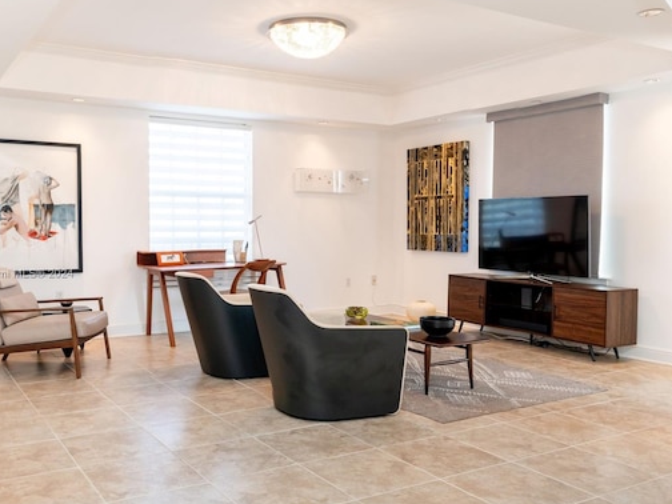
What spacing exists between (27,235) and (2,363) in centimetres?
147

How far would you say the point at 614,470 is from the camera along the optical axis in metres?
3.44

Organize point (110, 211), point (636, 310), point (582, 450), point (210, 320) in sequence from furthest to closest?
1. point (110, 211)
2. point (636, 310)
3. point (210, 320)
4. point (582, 450)

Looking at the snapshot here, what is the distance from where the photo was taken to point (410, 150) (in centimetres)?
883

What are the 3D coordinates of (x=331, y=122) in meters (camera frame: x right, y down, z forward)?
(-0.05, -1.50, 8.19)

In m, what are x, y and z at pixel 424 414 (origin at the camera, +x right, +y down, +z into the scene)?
(0.55, 1.01, 4.37)

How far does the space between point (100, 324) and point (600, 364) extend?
4218mm

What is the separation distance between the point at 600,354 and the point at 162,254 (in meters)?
4.39

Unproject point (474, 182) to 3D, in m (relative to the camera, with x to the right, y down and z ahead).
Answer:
(1.55, -0.78, 7.94)

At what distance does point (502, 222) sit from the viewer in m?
7.12

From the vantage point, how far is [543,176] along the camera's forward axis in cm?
700

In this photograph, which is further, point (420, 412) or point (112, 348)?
point (112, 348)

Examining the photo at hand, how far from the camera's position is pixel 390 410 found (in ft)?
14.1

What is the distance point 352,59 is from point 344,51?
30 cm

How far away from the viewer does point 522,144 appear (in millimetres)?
7241

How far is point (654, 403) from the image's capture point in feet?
15.5

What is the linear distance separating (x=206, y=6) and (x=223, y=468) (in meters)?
3.43

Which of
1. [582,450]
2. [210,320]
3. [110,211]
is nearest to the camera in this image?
[582,450]

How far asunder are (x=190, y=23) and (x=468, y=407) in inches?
144

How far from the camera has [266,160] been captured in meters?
8.27

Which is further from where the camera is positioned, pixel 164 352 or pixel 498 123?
pixel 498 123

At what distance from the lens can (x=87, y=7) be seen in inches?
206

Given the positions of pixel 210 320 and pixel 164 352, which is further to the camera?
pixel 164 352
